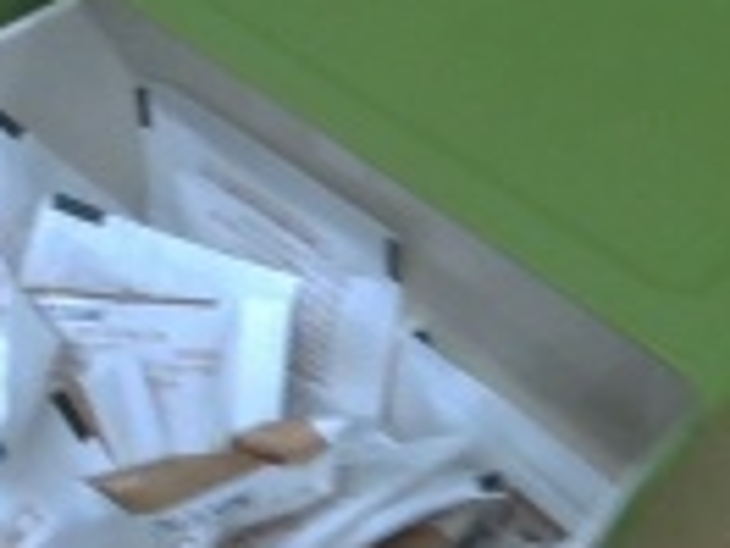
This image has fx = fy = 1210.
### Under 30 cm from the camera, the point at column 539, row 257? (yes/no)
yes

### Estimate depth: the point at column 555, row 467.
The point at column 555, row 467 sits about 19.9 cm away.

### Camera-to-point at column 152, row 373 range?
Its depth is about 21.1 cm.

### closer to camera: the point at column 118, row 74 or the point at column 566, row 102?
The point at column 566, row 102, by the look of it.

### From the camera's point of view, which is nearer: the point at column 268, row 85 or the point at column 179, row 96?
The point at column 268, row 85, by the look of it.

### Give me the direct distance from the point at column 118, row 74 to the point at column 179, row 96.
Somewhere around 1.3 cm.

